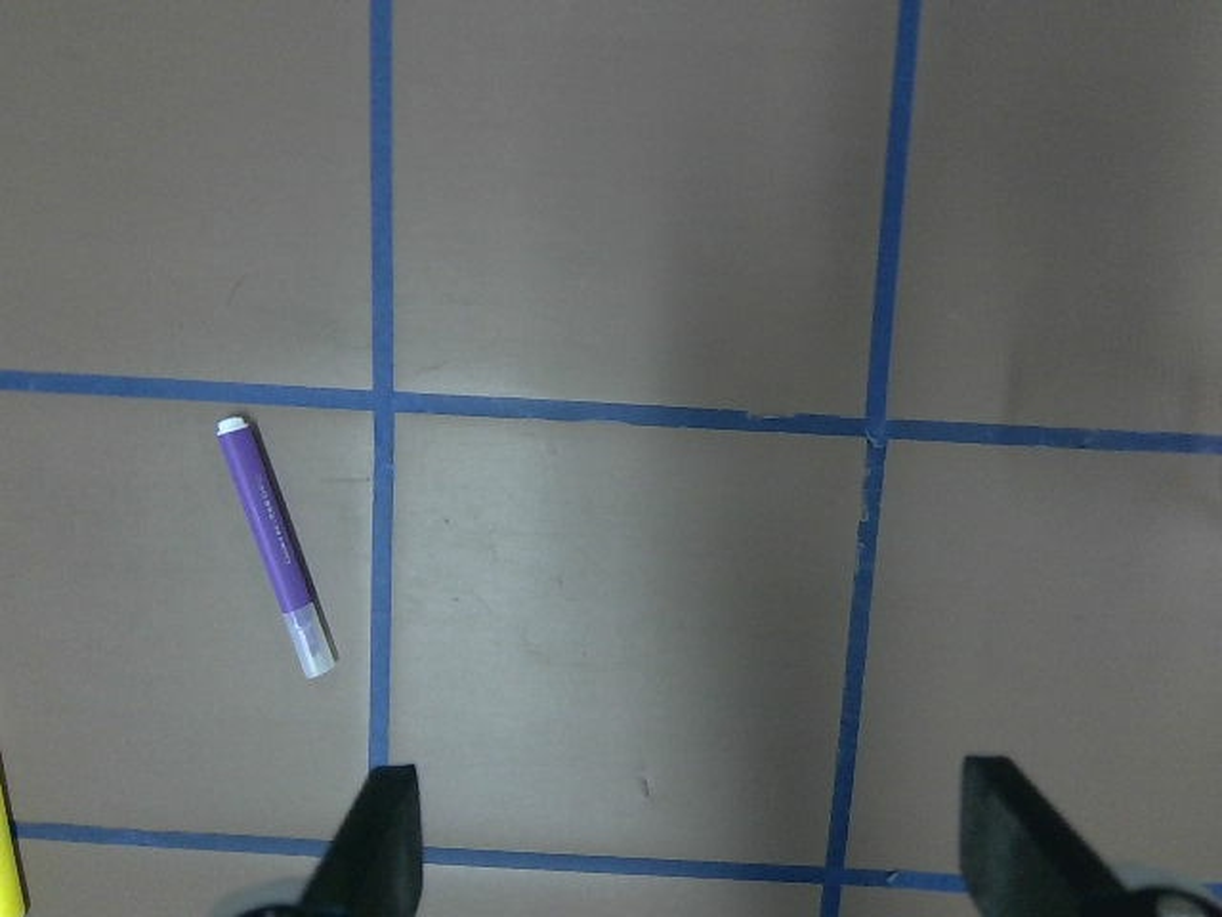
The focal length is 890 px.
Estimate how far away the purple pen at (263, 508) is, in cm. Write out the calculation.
Actual size ≈ 13.5 cm
Endpoints: (230, 417), (324, 673)
Size in pixels = √((324 - 230)² + (673 - 417)²) = 273 px
Distance = focal length · actual size / size in pixels = 890 · 13.5 / 273 = 44.0 cm
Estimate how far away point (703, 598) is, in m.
0.448
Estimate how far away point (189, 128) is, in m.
0.413
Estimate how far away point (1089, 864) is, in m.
0.111
